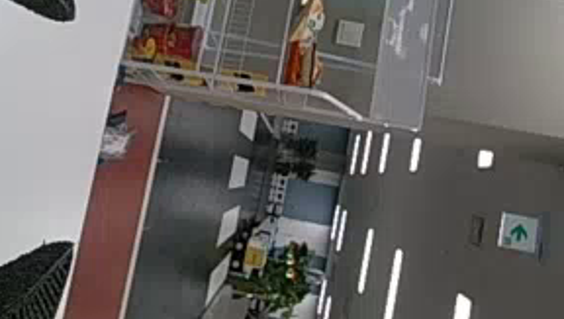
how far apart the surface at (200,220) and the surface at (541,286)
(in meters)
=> 3.42 meters
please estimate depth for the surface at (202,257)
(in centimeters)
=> 561 centimeters
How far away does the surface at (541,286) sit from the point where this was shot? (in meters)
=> 2.95 meters
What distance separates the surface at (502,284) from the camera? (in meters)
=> 3.45 meters
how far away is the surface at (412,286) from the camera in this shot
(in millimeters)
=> 5548 millimeters
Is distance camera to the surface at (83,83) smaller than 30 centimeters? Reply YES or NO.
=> NO
